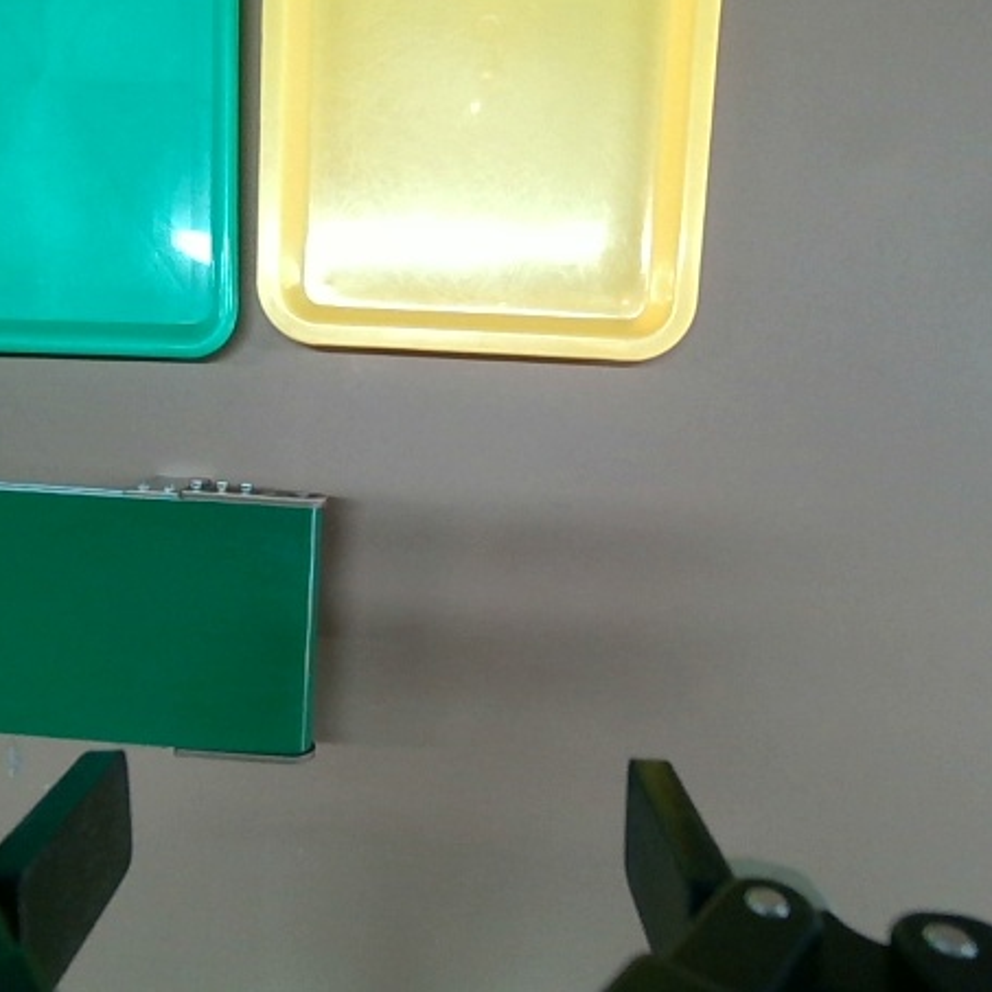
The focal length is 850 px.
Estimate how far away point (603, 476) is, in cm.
54.5
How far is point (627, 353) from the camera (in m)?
0.513
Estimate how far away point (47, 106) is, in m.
0.524
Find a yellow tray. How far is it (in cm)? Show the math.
Pixel: (487, 110)
Endpoints: (260, 140), (707, 152)
Size in the image = sqrt((707 - 260)**2 + (152 - 140)**2) = 447 px
Physical size ~ 26.5 cm
Depth = focal length * physical size / size in the image = 850 * 26.5 / 447 = 50.4 cm
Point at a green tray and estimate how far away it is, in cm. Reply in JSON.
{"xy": [29, 95], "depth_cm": 52.3}
